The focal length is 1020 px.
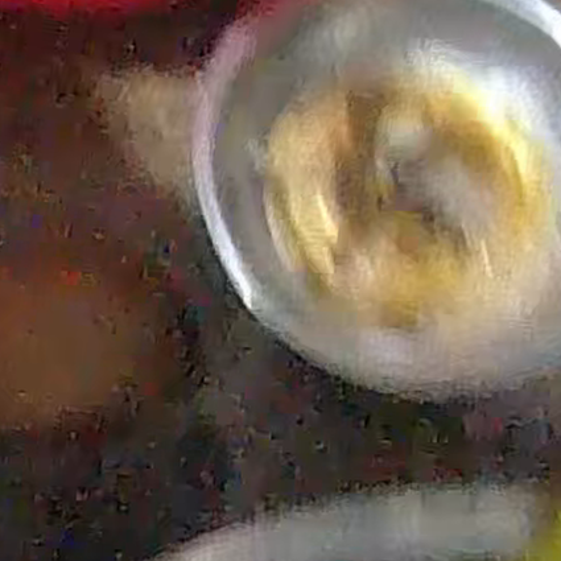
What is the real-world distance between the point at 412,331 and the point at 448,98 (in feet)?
0.49

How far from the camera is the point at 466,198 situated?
639 millimetres

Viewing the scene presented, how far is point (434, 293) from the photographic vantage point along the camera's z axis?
2.039 ft

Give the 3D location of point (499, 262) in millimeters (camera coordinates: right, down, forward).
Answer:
(133, -11, 625)

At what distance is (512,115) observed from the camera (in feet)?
2.09

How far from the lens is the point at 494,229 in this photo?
633 millimetres

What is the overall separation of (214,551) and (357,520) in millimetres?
61

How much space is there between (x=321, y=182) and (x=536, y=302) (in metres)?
0.15

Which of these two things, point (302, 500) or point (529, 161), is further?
point (529, 161)

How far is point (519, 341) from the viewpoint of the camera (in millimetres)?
600

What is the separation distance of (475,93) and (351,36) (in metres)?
0.09

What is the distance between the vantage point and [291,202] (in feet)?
2.07

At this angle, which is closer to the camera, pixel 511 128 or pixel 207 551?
pixel 207 551

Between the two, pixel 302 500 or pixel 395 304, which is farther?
pixel 395 304

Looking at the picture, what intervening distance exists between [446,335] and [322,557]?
0.727 ft

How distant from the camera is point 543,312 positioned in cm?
60.8

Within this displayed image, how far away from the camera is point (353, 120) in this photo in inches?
25.53

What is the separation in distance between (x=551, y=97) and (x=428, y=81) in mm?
75

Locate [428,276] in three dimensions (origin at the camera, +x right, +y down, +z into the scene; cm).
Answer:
(9.0, -0.2, 62.6)

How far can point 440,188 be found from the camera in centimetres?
64.1

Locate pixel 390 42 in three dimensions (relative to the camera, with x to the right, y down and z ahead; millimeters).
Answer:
(69, -149, 644)
